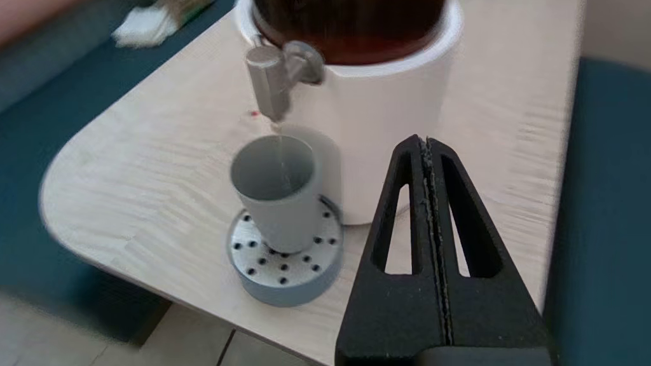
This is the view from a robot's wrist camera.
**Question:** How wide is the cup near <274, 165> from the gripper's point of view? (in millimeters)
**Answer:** Around 69 millimeters across.

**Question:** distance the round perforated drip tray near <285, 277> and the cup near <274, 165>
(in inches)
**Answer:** Somewhere around 4.4 inches.

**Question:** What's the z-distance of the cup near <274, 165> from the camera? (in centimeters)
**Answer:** The camera is 39.3 centimeters from the cup near <274, 165>.

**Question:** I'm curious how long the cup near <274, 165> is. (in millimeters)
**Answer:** 119 millimeters.

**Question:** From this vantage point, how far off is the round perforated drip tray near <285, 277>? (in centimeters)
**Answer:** 40.2 centimeters.

